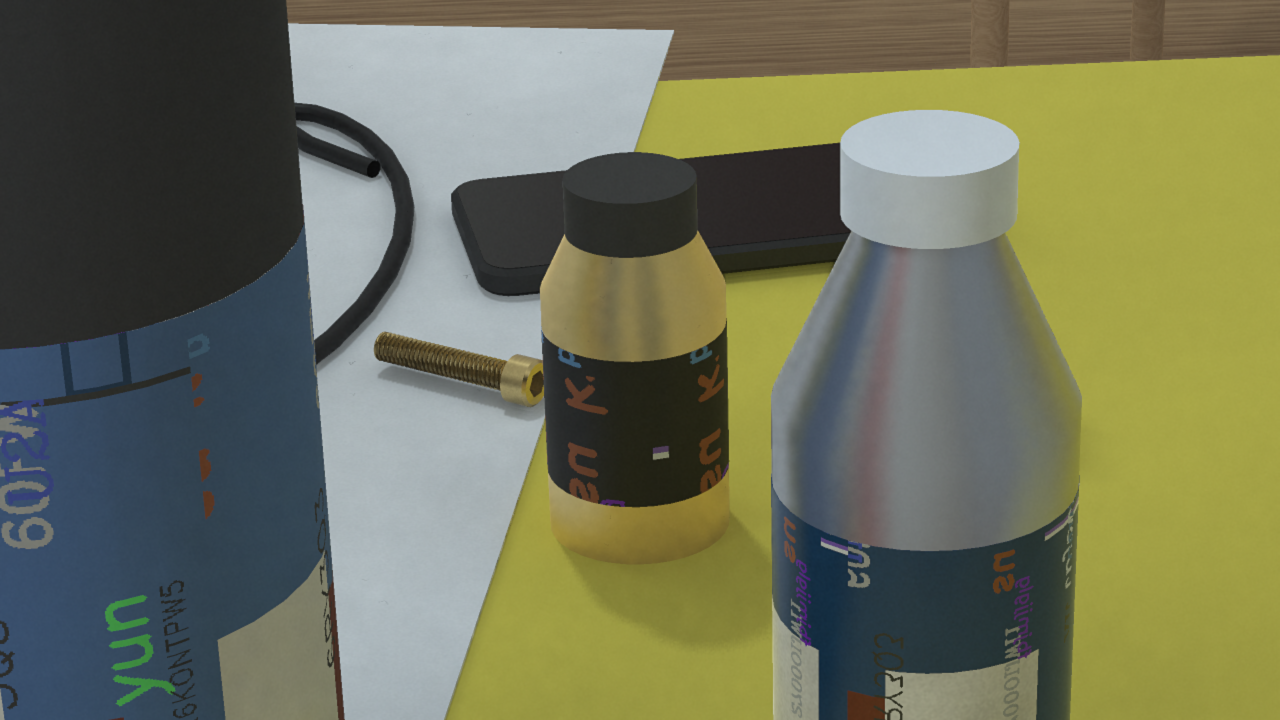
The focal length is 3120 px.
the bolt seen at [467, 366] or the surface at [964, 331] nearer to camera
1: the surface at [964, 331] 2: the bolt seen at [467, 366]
1

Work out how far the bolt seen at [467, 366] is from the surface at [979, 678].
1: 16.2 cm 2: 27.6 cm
2

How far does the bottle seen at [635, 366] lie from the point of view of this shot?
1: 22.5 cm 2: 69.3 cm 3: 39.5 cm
2

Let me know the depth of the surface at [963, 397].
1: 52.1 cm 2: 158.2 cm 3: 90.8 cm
1

